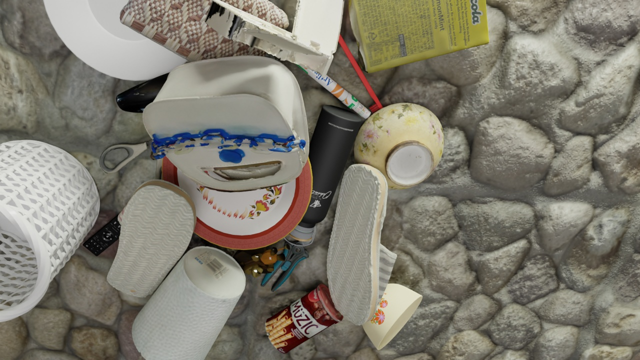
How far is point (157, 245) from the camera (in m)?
0.69
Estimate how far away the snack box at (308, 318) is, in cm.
80.2
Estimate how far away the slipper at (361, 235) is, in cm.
72.6
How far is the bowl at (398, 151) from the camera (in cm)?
68.7
